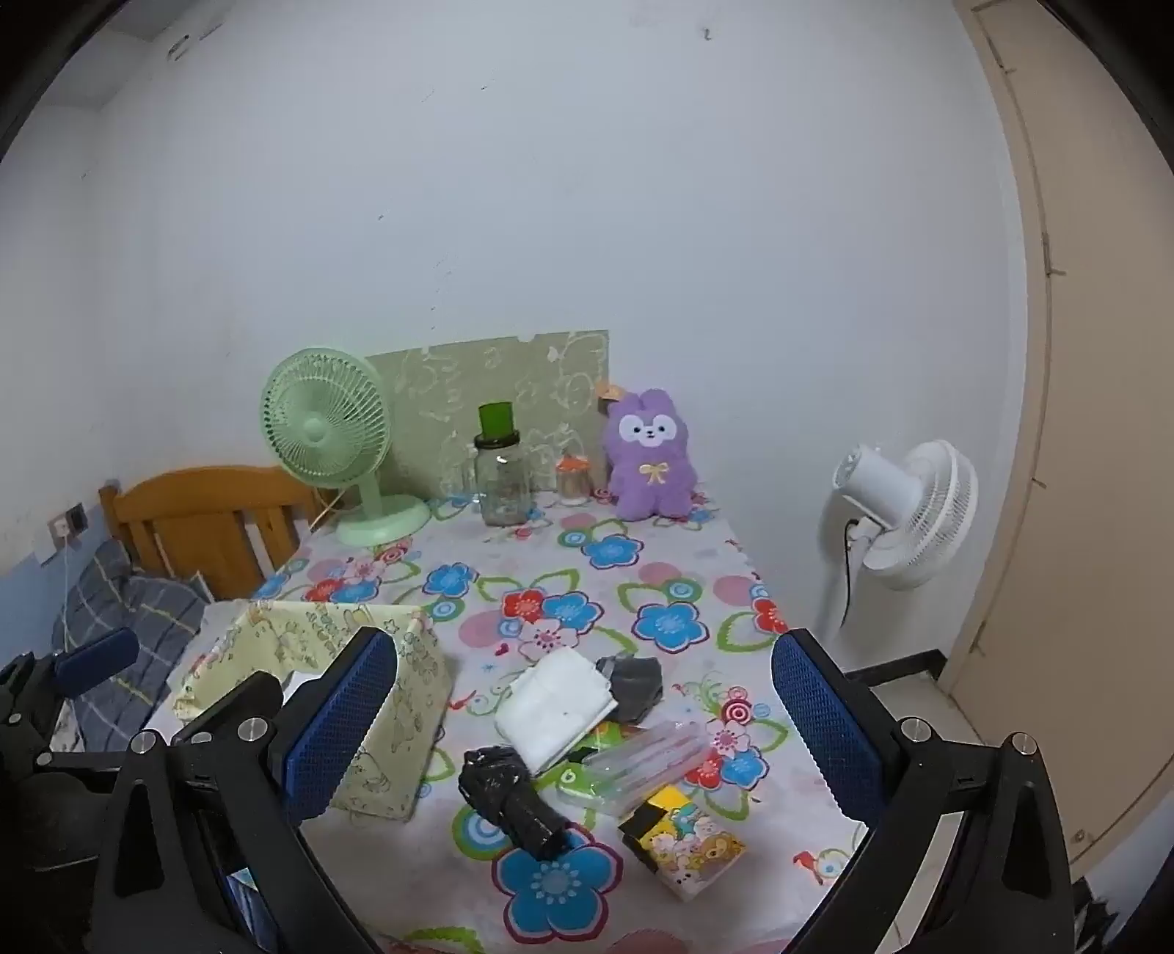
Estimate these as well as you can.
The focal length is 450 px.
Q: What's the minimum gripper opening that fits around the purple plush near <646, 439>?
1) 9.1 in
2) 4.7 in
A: 2
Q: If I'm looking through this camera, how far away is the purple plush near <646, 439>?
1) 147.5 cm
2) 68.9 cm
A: 2
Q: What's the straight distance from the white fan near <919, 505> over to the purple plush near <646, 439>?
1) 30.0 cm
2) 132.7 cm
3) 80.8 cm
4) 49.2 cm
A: 4
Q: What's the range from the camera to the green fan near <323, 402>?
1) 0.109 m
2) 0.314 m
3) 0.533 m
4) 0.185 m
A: 3
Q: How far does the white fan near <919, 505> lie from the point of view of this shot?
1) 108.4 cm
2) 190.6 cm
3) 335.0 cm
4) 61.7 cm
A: 4
